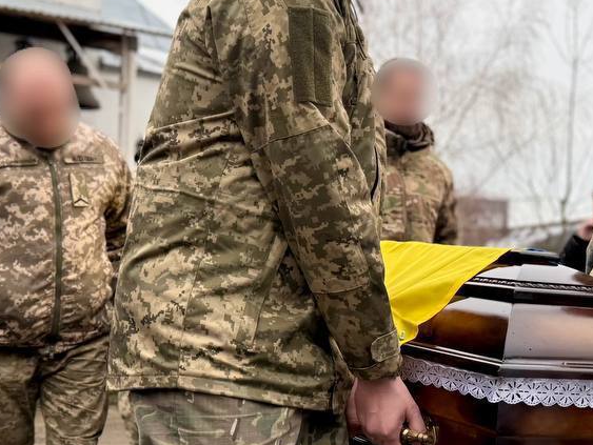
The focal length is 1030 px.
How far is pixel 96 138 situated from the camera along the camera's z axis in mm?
4139

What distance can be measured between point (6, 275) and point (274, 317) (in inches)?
76.5

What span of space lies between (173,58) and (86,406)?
1911 mm

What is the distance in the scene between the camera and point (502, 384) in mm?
2060

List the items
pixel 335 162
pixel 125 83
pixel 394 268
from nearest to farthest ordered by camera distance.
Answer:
pixel 335 162, pixel 394 268, pixel 125 83

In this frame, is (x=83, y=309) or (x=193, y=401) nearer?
(x=193, y=401)

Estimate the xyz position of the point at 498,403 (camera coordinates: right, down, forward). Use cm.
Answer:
(41, 36, 206)

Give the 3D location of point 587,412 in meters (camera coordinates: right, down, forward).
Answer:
(0.61, 0.40, 2.16)

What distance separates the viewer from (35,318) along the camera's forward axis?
3734 mm

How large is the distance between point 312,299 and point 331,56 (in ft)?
1.64

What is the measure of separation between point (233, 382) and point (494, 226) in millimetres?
14665

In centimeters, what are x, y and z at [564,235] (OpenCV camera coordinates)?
(348, 17, 1353)

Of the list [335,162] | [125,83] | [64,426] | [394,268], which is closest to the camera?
[335,162]

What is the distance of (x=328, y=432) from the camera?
7.39 ft

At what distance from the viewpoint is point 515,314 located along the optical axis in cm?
219

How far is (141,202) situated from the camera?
2235 mm

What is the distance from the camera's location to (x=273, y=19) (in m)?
2.03

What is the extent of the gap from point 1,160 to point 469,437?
2.37 m

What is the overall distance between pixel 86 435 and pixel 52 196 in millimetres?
902

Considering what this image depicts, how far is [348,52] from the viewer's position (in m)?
2.19

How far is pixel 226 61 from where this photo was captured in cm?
208

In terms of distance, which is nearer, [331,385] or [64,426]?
[331,385]

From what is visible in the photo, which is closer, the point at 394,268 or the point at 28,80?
the point at 394,268
